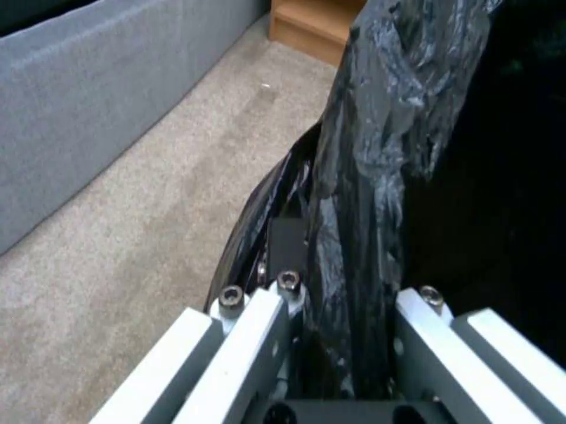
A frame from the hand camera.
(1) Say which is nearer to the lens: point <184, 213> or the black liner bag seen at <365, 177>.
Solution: the black liner bag seen at <365, 177>
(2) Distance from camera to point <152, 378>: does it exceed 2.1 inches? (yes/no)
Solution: yes
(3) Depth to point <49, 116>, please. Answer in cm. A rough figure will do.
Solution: 38 centimetres
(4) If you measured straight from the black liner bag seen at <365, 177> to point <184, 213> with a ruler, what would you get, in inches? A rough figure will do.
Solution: 17 inches
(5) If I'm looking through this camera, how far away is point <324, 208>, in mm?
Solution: 98 millimetres
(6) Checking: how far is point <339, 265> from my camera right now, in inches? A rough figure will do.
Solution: 4 inches
